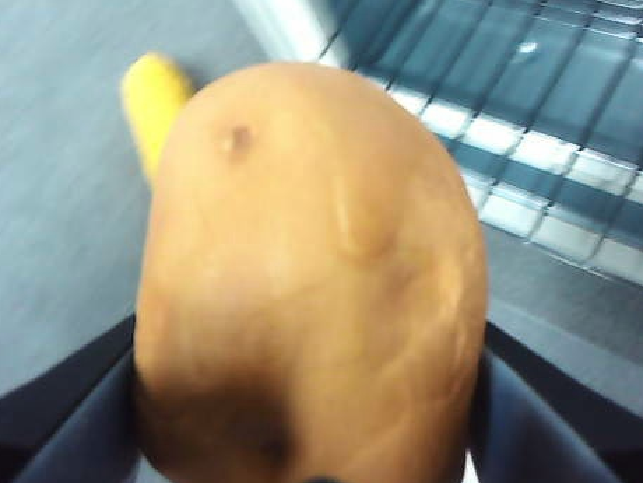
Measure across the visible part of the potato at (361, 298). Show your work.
Physical size ≈ 5.5 cm
Endpoints: (139, 298), (487, 298)
Size in the image = 487 − 139 = 348 px
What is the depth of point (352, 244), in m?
0.09
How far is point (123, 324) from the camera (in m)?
0.12
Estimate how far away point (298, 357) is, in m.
0.08
